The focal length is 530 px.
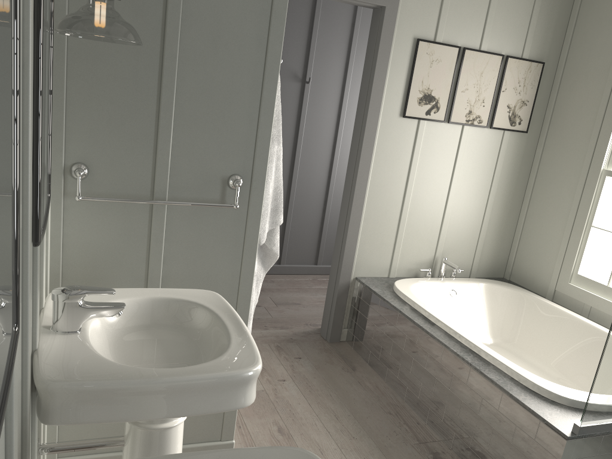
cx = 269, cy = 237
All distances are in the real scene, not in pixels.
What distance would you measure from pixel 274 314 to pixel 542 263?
1892 mm

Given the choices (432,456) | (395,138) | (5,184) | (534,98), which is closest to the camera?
(5,184)

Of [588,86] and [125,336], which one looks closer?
[125,336]

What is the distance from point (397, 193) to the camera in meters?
3.41

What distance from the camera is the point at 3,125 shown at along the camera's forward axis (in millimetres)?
539

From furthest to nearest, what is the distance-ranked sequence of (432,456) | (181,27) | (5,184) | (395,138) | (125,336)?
(395,138) → (432,456) → (181,27) → (125,336) → (5,184)

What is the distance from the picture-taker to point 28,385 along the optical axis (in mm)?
1031

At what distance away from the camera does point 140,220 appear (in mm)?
1889

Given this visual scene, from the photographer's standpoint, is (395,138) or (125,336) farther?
(395,138)

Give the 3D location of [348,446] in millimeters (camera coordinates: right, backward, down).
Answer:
(376, -2499, 986)

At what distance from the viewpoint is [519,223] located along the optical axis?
149 inches

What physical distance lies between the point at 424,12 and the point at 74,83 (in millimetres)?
2251

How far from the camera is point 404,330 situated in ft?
9.72

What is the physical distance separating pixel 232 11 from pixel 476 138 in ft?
7.43

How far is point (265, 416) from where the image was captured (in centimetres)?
264

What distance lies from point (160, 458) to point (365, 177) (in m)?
2.58

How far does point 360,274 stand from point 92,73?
7.47ft

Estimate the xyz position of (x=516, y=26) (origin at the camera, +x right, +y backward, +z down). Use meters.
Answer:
(1.56, -3.34, -1.33)

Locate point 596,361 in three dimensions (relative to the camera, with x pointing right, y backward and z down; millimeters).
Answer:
(1832, -2953, 691)

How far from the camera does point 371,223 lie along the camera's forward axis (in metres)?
3.41

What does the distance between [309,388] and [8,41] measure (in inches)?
105

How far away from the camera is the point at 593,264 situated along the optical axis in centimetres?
327

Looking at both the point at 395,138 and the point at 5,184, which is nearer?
the point at 5,184
